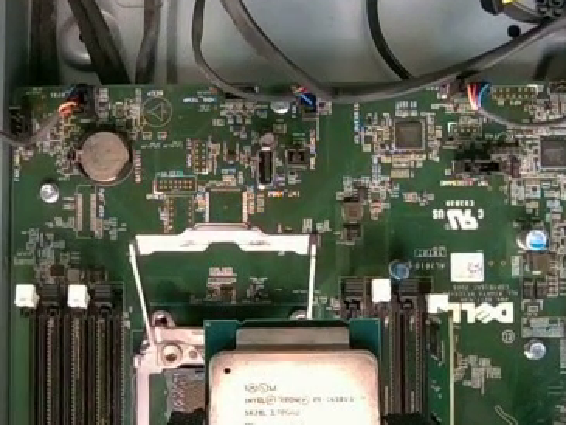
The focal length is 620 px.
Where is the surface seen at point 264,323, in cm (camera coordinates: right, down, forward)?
(-0.5, 2.8, 15.5)

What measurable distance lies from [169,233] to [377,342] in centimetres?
11.4

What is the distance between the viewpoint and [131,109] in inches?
9.76

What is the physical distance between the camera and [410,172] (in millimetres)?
249

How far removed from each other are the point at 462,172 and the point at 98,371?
6.52 inches

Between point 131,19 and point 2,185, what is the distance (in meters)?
0.091

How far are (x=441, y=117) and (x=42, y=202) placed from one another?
166mm

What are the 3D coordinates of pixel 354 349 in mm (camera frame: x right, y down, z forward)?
(17, 34, 152)

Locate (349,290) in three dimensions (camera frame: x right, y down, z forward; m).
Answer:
(0.026, 0.030, 0.241)

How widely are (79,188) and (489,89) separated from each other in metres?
0.166

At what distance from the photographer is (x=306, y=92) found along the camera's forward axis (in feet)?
0.747

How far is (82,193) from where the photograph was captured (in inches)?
9.73

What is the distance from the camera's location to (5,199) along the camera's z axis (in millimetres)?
244

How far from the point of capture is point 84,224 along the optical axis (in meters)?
0.247

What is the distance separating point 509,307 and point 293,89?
0.122m

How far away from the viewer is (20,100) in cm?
24.7

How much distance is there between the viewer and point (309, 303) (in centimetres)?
24.3

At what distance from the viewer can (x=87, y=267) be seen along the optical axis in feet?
0.809
